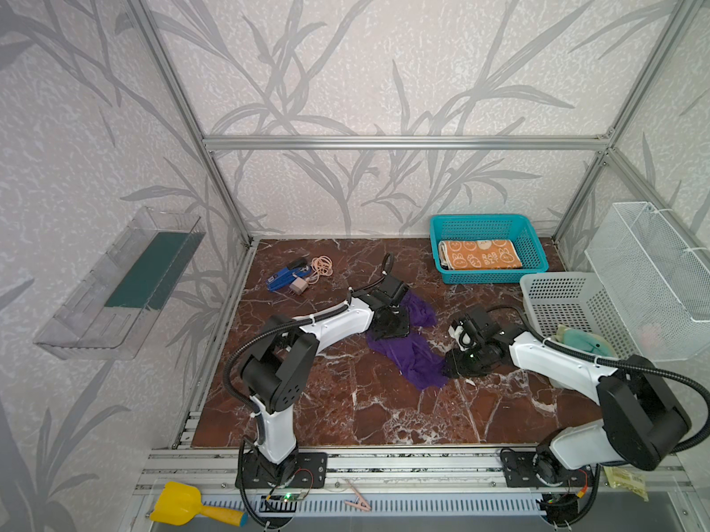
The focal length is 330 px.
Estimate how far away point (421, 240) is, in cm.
124.6
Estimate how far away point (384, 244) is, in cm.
123.2
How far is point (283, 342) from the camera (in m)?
0.547
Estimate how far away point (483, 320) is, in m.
0.724
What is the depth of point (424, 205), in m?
1.192
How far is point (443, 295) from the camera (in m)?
1.087
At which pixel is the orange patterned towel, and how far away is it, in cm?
(456, 254), 114.0 cm
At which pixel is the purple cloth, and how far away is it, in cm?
(413, 356), 90.2 cm
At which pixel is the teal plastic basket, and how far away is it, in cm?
(517, 228), 119.5 cm
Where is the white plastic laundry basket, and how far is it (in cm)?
(544, 302), 106.4 cm
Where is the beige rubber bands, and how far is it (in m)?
(321, 265), 1.147 m
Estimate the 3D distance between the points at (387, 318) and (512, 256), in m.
0.622
